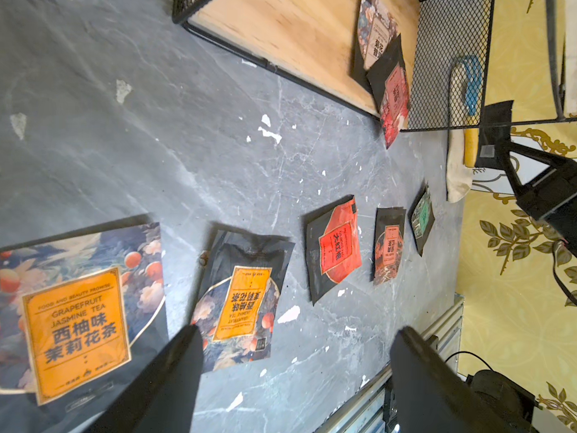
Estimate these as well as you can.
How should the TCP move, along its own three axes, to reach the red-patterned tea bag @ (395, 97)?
right 11.3 centimeters, then up 2.9 centimeters, then forward 25.3 centimeters

